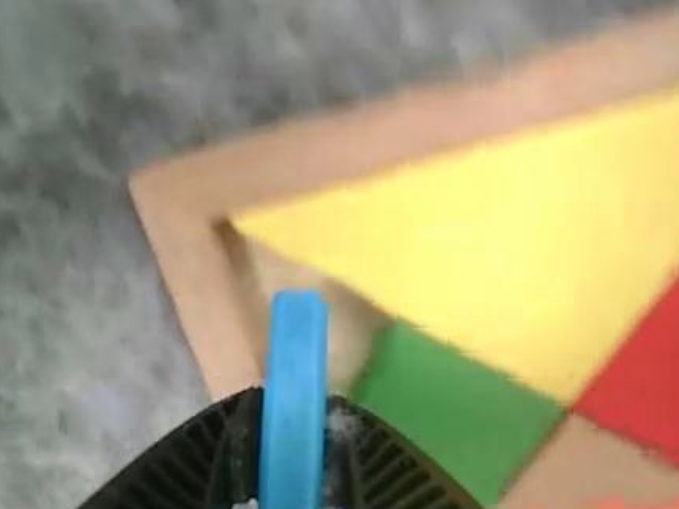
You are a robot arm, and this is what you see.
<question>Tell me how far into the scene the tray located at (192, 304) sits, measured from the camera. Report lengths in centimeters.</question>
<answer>Approx. 12.9cm.</answer>
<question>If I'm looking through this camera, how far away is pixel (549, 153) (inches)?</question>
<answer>Approx. 4.8in.</answer>
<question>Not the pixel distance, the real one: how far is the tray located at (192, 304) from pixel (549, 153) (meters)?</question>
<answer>Approx. 0.067m.</answer>
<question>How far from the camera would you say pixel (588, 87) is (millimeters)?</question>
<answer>Approx. 117mm.</answer>
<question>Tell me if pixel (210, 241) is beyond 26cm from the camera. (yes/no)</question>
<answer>No.</answer>
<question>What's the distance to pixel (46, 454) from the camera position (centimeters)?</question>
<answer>Approx. 14.7cm.</answer>
